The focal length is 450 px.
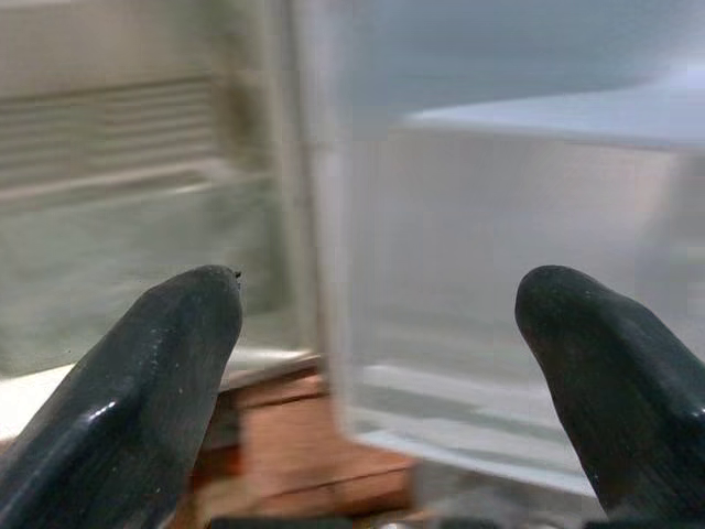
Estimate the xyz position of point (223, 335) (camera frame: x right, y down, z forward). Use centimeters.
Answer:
(-2.7, 1.4, 9.2)

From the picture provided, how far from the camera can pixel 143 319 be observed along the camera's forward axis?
0.231 ft

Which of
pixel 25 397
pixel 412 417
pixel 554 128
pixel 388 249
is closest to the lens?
pixel 554 128

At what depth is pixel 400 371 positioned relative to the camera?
0.372 m

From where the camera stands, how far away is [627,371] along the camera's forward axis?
6.7 cm

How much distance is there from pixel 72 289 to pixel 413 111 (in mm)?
460

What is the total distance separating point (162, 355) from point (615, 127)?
0.745ft

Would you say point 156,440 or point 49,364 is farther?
point 49,364

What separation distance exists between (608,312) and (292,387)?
0.558 metres

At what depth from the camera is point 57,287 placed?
0.500 meters

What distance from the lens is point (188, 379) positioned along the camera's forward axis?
0.242 ft

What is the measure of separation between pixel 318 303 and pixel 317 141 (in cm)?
24.8

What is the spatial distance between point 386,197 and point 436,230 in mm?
44

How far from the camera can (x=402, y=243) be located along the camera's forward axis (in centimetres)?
30.0

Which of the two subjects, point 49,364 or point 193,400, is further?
point 49,364

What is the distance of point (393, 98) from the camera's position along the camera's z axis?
23.0 cm

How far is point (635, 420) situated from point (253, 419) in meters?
0.557

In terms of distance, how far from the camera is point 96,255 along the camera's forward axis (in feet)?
1.603

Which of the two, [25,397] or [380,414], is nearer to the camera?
[380,414]

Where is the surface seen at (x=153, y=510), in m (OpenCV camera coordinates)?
(-0.030, 0.036, 0.067)

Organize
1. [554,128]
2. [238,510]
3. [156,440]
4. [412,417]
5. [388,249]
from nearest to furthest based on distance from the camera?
[156,440], [554,128], [388,249], [412,417], [238,510]

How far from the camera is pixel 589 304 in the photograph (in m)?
0.079

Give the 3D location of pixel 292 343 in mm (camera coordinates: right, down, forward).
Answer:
(-83, 99, 585)
